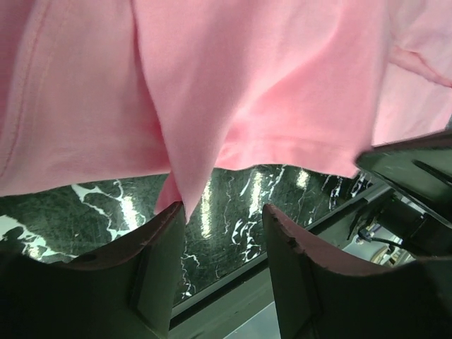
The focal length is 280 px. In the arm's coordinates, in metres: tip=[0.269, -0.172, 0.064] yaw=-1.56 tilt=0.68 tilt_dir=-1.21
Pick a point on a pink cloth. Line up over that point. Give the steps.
Pink cloth: pixel (120, 88)
Spot straight below the gripper: (180, 165)
Error right in the image ≈ -0.027 m
Error up in the image ≈ 0.057 m
Image right, in the arm's axes = (cos(yaw), sin(yaw)) = (cos(-1.56), sin(-1.56)) = (0.011, -1.000)
Image up, in the arm's axes = (-sin(yaw), cos(yaw)) = (1.000, 0.011)
Move = error right · image right + error up · image up = -0.027 · (0.011, -1.000) + 0.057 · (1.000, 0.011) = (0.057, 0.028) m
Goal = tip + move = (0.269, -0.172) + (0.057, 0.028) = (0.326, -0.144) m
Length of the move = √(0.057² + 0.028²) = 0.064 m
Lined up before moving (within 0.02 m)? 0.064 ≥ 0.02, so no
